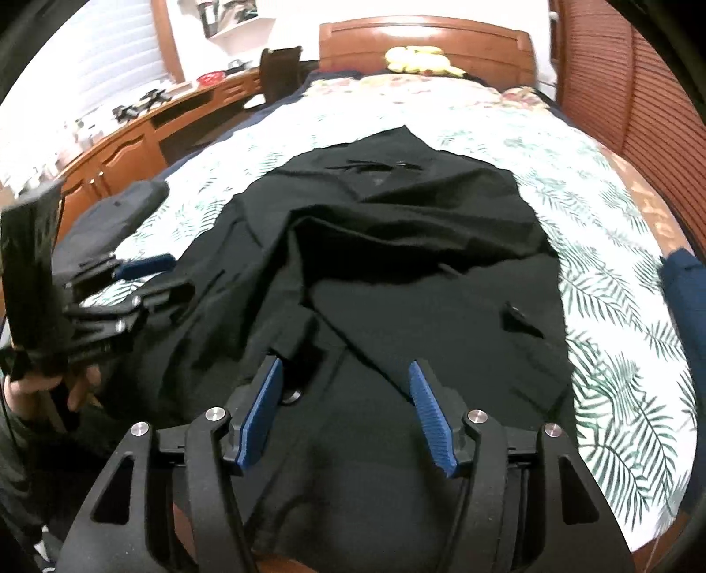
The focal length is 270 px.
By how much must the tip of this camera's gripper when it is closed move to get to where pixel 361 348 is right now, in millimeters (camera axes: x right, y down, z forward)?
(11, 3, 62)

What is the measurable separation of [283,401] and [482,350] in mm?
142

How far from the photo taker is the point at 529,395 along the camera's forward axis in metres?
0.131

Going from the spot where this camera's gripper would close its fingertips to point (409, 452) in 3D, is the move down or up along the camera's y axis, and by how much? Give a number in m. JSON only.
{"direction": "down", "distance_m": 0.063}

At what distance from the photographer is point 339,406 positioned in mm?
172

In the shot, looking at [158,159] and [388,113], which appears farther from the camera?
[158,159]

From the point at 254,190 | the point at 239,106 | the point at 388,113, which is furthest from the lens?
the point at 239,106

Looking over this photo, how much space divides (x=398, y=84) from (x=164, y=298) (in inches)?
60.66

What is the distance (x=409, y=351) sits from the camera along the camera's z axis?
17.7cm

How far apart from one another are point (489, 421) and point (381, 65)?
1957mm

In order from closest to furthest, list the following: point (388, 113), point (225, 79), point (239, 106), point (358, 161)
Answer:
point (358, 161) → point (388, 113) → point (225, 79) → point (239, 106)

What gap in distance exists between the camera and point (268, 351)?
183 mm

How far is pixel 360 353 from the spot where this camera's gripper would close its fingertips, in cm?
6.6

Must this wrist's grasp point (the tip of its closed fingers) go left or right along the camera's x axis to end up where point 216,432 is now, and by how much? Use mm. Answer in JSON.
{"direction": "left", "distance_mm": 39}

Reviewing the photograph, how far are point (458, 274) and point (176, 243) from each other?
415 millimetres

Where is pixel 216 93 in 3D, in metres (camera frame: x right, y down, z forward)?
(-0.786, -1.226, 1.196)

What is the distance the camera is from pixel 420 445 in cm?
14.6

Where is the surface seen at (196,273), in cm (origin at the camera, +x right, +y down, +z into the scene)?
(-17.5, -2.3, 28.7)

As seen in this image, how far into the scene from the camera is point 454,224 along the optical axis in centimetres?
26.1

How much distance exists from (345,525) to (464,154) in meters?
0.603

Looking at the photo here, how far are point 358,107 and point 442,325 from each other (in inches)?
36.81

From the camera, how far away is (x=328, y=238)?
9.14 inches

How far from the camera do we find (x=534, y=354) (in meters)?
0.143

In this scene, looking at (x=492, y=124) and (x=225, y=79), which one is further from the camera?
(x=225, y=79)

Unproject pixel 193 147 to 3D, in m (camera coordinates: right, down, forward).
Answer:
(-0.865, -0.830, 1.215)

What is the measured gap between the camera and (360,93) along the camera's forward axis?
3.539ft

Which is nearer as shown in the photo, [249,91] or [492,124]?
[492,124]
